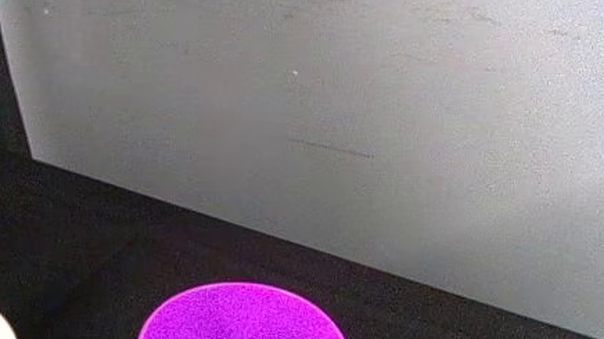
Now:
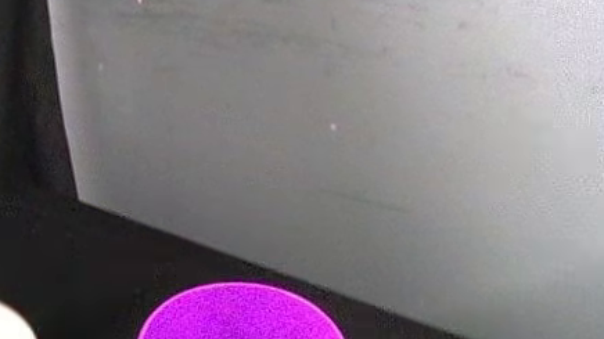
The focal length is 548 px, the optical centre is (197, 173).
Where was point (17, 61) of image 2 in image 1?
out of view
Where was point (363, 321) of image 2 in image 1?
[335, 278]
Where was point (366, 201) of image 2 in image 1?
[328, 147]
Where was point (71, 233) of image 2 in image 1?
[31, 196]
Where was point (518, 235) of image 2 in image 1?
[475, 178]
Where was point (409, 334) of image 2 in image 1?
[385, 289]
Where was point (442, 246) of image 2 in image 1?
[402, 190]
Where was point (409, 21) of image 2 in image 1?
out of view
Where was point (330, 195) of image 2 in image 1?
[291, 142]
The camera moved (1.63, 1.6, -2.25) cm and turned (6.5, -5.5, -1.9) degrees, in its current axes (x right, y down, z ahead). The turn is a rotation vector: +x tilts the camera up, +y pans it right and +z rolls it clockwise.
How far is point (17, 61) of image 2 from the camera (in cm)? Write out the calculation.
Same point in image 1: out of view, so can't triangulate
Depth ≈ 86.8 cm
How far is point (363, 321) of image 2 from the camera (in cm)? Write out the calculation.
Same point in image 1: (335, 278)
Lens distortion: small
Without the rotation = (335, 278) rotated by (-6.5, 5.5, 1.9) degrees = (393, 354)
Shift in y = 354 - 321 = 33 px
Pixels from centre = 354 - 173 = 181 px
Depth = (focal length × move down - pixels from centre × move ahead) / shift = (548 × 1.6 - 181 × (-2.25)) / 33 = (876.8 - (-407.25)) / 33 = 1284.05 / 33 = 38.9 cm
